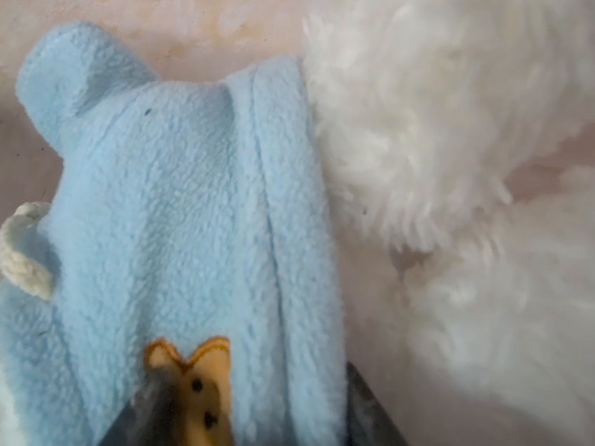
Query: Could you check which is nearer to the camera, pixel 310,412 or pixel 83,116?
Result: pixel 310,412
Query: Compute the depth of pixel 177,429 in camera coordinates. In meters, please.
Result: 0.089
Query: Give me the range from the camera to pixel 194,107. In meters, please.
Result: 0.097
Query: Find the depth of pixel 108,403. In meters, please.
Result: 0.090
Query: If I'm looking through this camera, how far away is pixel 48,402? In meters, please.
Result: 0.087
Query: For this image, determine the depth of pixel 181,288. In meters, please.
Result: 0.092
